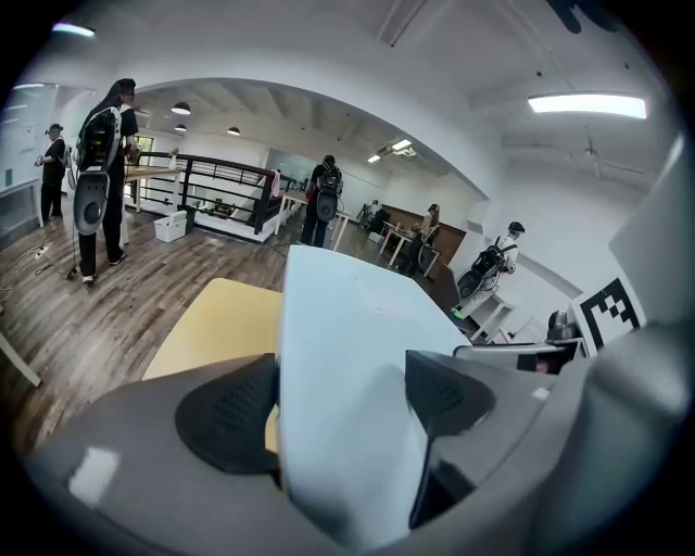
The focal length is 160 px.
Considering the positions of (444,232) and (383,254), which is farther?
(383,254)

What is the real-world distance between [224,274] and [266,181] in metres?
1.393

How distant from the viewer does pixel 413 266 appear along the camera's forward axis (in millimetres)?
3757

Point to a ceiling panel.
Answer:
[586,105]

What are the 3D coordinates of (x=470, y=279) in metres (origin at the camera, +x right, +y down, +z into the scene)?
(1.804, 0.053, 2.001)

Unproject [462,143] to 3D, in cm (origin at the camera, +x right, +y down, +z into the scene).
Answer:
(193.5, -217.5, 190.3)

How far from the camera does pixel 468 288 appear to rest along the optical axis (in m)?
2.021

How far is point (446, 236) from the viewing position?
3814 millimetres

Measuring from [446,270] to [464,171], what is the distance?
87.68 inches

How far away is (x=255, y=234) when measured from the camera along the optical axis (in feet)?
7.433

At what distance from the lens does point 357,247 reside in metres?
4.363

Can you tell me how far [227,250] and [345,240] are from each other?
315.5 centimetres

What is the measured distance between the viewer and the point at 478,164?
6.822 feet

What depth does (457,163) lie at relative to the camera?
2.061m

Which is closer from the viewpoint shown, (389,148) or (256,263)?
(256,263)

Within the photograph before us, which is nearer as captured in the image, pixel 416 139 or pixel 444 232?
pixel 416 139

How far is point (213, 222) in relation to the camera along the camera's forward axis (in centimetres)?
206.6

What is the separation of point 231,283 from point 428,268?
4.543m
